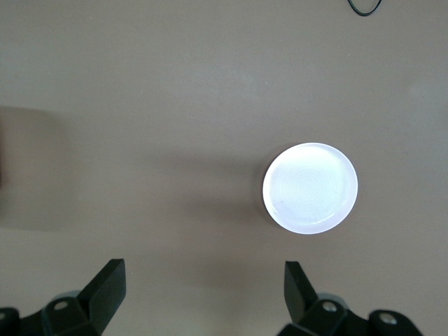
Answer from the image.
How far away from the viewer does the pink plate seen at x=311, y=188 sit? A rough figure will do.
Around 0.54 metres.
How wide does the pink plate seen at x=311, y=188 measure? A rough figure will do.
It measures about 0.19 metres.
